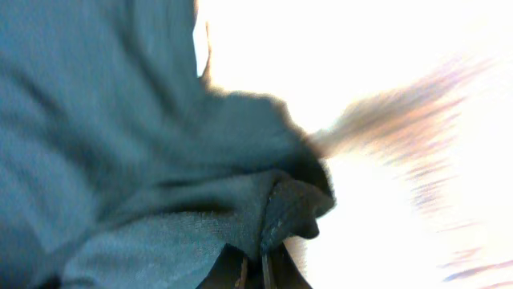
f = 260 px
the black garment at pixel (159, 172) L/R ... Left
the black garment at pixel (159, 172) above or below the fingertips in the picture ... Above
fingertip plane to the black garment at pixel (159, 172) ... 7 cm
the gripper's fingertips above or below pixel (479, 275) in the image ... Above
